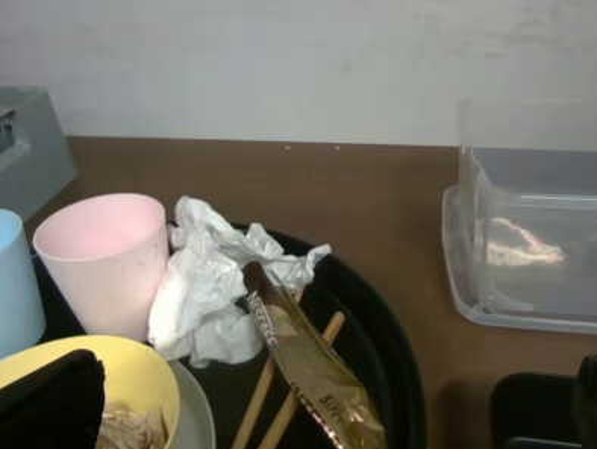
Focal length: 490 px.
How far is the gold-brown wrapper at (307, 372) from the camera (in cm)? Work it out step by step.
Real size: about 3.1 cm
Edges: (291, 386), (334, 353)
Apparent size = sqrt((334 - 291)^2 + (386 - 353)^2) = 54 px
Distance from the camera = focal length * real size / apparent size = 490 * 3.1 / 54 = 28.1 cm
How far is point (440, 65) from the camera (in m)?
0.570
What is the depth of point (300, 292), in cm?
35.0
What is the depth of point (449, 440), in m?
0.268
